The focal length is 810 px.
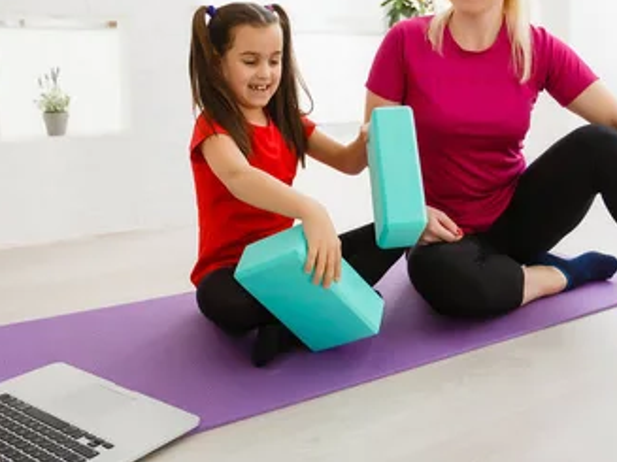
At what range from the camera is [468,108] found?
1.65m

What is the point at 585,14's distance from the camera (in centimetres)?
348

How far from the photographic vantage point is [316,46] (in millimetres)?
6386

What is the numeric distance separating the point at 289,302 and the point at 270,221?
28 cm

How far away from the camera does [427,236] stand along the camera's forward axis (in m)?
1.62

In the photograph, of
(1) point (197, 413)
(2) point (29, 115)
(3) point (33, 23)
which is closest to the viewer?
(1) point (197, 413)

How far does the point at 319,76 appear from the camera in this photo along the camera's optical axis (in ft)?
21.1

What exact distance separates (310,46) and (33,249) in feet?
13.7

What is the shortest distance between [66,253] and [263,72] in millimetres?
1276

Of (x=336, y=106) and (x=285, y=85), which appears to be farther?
(x=336, y=106)

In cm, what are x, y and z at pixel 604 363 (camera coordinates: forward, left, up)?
(141, -51, -23)

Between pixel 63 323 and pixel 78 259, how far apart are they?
705 mm

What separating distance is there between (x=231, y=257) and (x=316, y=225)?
0.35 m

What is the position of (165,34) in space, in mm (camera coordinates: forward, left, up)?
(2815, 509, 696)

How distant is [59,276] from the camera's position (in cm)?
221

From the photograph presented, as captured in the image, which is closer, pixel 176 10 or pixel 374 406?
pixel 374 406

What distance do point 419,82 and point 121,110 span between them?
148 cm

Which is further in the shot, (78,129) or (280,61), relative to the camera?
(78,129)

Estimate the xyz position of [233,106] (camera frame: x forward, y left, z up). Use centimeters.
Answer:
(150, 14, 23)

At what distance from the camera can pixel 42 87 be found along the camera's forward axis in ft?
10.0

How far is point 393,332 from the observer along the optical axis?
1.61 metres

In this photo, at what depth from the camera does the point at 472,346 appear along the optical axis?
4.94 feet

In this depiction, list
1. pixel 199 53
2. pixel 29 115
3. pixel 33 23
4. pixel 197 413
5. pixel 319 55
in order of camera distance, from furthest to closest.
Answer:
pixel 319 55, pixel 29 115, pixel 33 23, pixel 199 53, pixel 197 413
